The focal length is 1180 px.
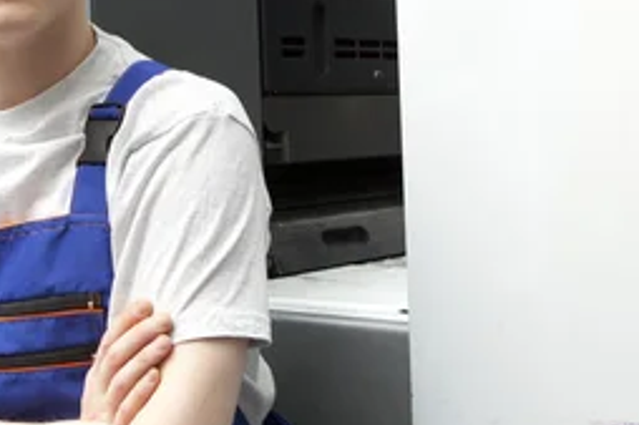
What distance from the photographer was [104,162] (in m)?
0.99

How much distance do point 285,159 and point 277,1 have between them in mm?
202

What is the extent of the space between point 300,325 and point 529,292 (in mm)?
354

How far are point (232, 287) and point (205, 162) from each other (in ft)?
0.35

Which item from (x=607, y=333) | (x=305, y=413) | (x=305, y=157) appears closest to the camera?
(x=607, y=333)

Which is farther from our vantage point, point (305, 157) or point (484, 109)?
point (305, 157)

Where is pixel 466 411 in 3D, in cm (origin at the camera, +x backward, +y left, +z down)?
(-98, -12, 16)

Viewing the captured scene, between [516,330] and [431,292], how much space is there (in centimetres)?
9

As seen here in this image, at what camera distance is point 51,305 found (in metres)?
0.98

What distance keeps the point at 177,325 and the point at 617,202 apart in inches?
13.6

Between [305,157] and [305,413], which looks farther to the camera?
[305,157]

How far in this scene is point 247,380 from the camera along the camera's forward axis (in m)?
1.03

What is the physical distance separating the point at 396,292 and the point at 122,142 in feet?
1.35

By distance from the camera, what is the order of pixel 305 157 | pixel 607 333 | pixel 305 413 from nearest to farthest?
pixel 607 333 < pixel 305 413 < pixel 305 157

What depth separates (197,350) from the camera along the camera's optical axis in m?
0.91

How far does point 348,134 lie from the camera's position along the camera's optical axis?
5.16ft

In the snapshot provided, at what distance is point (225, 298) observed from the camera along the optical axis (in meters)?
0.93

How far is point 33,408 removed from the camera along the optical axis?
3.29ft

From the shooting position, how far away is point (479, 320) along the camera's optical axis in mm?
963

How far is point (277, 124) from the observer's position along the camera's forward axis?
1.48 m

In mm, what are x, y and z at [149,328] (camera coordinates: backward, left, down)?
(-906, 129, 87)

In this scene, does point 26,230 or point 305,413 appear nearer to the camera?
point 26,230

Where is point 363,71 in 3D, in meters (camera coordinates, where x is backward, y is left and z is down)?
(-1.59, -0.06, -0.19)
